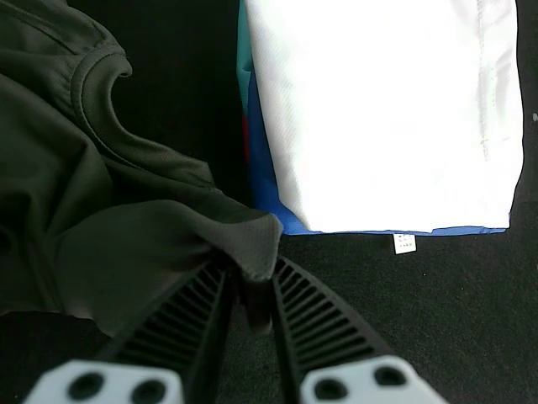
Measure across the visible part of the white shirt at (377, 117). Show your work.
Real span: about 15.8 cm
Endpoints: (248, 117), (523, 117)
Span in pixels = 523 - 248 = 275 px
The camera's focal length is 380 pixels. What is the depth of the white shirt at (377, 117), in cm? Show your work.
Depth = focal length * real span / span in pixels = 380 * 15.8 / 275 = 21.8 cm
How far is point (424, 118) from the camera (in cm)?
21.6
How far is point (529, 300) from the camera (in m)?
0.285
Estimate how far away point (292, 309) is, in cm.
10.0
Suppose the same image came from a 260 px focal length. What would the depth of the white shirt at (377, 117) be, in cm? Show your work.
Depth = focal length * real span / span in pixels = 260 * 15.8 / 275 = 14.9 cm
